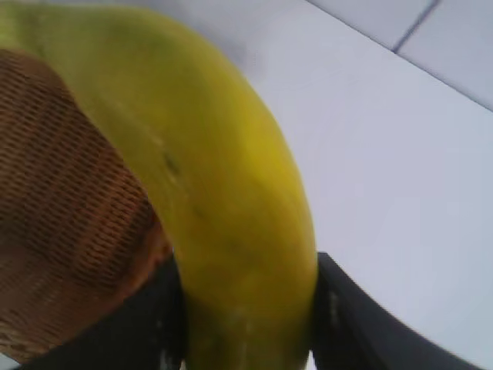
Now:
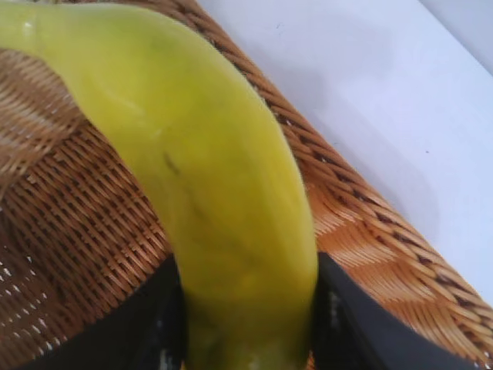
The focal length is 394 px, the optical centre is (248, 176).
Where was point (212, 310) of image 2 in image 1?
moved
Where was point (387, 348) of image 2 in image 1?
on the gripper
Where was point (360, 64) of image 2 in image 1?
out of view
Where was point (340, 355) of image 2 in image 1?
on the gripper
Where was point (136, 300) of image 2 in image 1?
on the gripper
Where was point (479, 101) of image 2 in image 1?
out of view
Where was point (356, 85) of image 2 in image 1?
out of view
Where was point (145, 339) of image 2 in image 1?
on the gripper
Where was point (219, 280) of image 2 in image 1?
moved
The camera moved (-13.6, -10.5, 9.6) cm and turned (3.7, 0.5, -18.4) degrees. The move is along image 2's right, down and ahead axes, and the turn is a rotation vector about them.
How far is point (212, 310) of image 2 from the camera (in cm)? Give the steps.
In image 1: it moved, so can't triangulate
Depth ≈ 8.4 cm
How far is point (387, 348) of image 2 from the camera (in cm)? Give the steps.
In image 1: it moves with the camera, so can't triangulate
Depth ≈ 7.1 cm
